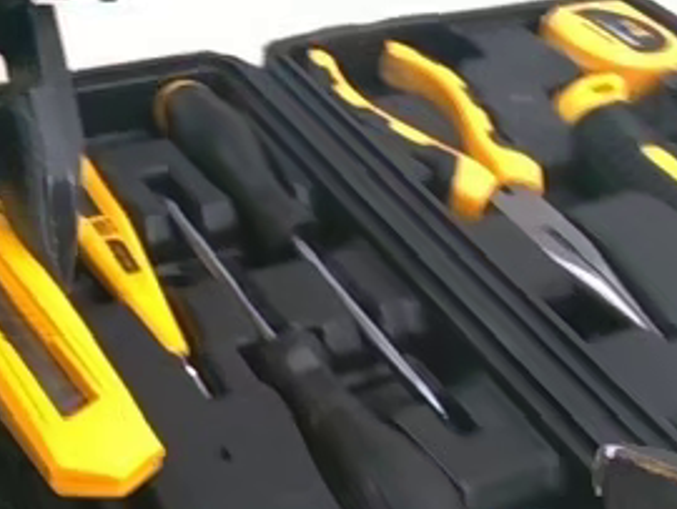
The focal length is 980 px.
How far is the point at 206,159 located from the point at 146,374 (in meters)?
0.096

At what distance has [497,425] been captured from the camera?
25.2 cm

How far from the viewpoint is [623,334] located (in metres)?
0.286

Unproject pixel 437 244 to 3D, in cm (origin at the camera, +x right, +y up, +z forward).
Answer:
(2.8, 0.2, 29.7)

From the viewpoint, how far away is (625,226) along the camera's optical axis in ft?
1.071

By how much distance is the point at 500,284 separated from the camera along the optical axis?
28.6 centimetres

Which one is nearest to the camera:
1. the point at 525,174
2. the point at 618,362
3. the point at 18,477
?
the point at 18,477

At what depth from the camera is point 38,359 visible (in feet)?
0.693

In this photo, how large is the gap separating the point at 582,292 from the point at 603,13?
0.175 meters

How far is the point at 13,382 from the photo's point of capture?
0.669ft

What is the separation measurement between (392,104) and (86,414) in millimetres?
203

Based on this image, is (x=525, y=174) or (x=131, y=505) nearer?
(x=131, y=505)

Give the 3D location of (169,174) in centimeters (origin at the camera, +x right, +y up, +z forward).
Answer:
(-5.3, 2.5, 30.8)

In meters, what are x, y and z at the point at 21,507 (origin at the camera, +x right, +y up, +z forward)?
(-0.070, -0.055, 0.205)

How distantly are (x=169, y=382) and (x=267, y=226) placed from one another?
7.2 cm

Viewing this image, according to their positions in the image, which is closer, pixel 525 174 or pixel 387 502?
pixel 387 502

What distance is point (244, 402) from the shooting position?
0.238m

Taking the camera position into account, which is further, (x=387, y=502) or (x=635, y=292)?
(x=635, y=292)

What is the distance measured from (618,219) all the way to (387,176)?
7.4cm

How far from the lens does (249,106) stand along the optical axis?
34.1 centimetres

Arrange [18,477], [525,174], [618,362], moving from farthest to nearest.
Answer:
[525,174]
[618,362]
[18,477]

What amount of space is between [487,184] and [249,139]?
0.077 m

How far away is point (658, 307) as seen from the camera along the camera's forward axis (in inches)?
11.74
